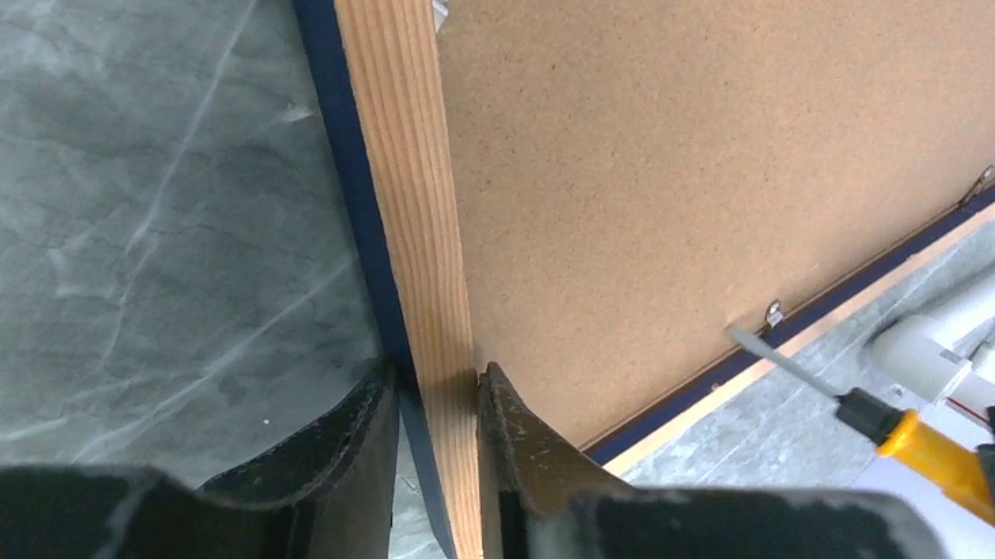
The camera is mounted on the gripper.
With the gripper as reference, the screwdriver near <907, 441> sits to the right.
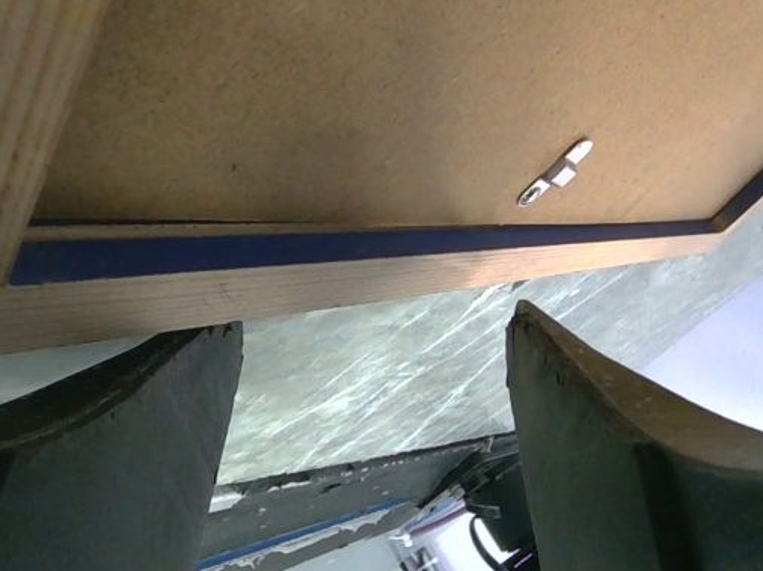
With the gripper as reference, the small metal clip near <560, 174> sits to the right.
